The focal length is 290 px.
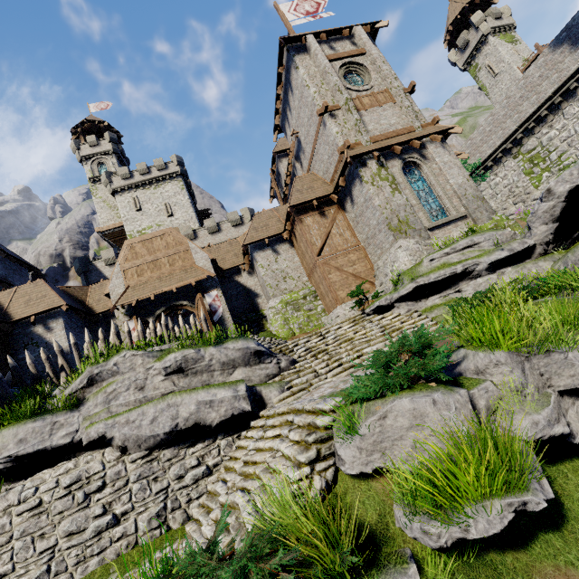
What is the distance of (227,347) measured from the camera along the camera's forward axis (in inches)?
406

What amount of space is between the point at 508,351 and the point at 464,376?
0.84 m

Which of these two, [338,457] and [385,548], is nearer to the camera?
[385,548]

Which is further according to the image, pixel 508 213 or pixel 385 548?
pixel 508 213

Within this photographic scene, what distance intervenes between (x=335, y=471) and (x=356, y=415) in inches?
52.2

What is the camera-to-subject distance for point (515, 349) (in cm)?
485

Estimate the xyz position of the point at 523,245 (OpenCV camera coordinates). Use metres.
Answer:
(9.32, -1.75, 11.54)

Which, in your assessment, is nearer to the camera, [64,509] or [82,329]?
[64,509]

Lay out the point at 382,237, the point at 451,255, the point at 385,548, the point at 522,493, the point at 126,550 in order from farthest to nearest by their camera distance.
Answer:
the point at 382,237, the point at 451,255, the point at 126,550, the point at 385,548, the point at 522,493

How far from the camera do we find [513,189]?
79.8ft

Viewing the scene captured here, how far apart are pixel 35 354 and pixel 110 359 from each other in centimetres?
1105

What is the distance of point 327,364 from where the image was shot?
1106 cm

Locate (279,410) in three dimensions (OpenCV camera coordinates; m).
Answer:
(-0.29, 3.37, 8.09)

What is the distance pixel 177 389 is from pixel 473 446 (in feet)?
28.3

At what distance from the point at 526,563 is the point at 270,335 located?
47.3 feet

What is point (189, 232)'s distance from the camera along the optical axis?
34.9 metres

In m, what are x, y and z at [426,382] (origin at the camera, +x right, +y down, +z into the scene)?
(2.23, 1.51, 4.70)

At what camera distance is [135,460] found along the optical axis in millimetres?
8359

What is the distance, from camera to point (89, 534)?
24.6ft

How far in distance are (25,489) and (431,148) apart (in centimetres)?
2154

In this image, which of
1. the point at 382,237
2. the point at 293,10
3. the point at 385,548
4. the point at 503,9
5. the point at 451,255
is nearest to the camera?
the point at 385,548

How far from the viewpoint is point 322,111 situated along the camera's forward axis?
16406 millimetres

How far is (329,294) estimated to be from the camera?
1677 centimetres
